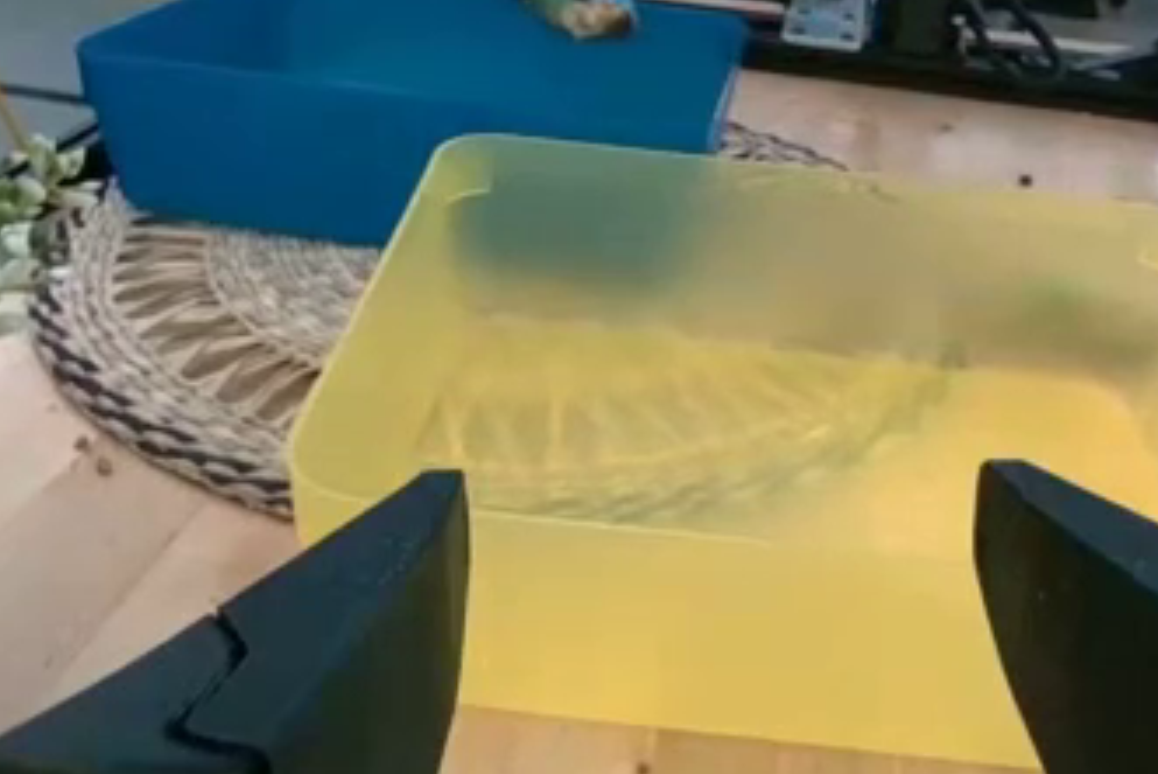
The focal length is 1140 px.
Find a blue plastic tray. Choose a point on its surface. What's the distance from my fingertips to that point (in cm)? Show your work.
Where the fingertips would meet: pixel (715, 499), depth ≈ 11.0 cm
Blue plastic tray: pixel (288, 85), depth ≈ 42.7 cm
Forward = object depth − fingertip depth = 42.7 − 11.0 = 31.7 cm
Right of the fingertips ≈ -13.2 cm
Down from the fingertips ≈ -10.0 cm
Total distance = √(forward² + right² + down²) = √(31.7² + (-13.2)² + (-10.0)²) = 35.8 cm
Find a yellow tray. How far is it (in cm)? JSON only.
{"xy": [722, 355], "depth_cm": 41.1}
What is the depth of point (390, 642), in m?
0.079
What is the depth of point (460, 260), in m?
0.394
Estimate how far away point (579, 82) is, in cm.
58.4
